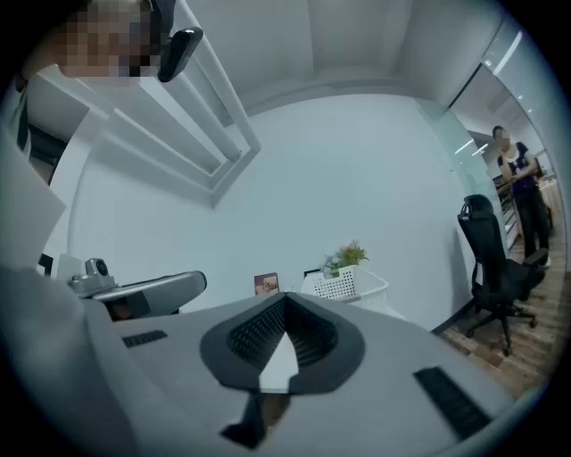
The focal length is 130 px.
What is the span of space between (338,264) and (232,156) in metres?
1.116

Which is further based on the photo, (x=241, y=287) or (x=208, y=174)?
(x=208, y=174)

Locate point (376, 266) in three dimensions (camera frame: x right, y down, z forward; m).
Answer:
(0.599, 0.266, 0.766)

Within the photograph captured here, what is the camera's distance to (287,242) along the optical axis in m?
0.886

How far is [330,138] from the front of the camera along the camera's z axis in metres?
0.948

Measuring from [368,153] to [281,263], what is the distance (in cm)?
105.9

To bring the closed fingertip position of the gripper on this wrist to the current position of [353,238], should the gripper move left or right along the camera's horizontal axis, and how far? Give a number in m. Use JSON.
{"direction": "right", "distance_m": 0.450}

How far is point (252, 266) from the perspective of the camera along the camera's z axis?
0.898 m

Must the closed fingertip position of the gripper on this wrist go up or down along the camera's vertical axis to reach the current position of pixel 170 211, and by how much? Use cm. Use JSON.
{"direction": "up", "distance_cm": 13.2}

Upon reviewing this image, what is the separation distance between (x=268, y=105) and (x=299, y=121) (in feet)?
2.145

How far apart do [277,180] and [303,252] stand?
1.778ft

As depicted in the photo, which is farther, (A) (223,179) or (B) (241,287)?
(A) (223,179)

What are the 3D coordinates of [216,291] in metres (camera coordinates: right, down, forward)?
(-0.484, 0.458, 0.828)

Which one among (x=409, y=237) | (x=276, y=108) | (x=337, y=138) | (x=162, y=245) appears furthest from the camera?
(x=276, y=108)

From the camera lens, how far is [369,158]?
875 millimetres

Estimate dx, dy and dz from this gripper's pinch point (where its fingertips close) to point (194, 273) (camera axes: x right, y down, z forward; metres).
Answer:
(-0.086, -0.004, 0.012)

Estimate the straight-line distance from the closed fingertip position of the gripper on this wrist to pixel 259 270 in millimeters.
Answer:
839

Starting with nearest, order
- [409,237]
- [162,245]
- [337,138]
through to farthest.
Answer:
[162,245] → [409,237] → [337,138]

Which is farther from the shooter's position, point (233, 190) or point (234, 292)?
point (233, 190)

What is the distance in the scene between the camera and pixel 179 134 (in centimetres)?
64.2

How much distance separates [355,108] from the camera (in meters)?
0.962

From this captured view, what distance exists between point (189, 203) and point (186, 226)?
16.6 cm

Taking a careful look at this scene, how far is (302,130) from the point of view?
0.999m

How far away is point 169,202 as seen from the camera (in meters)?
0.628

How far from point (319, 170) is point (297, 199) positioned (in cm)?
27.3

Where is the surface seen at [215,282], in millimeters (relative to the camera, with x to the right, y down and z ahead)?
(-496, 400, 849)

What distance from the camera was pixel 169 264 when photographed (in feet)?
1.785
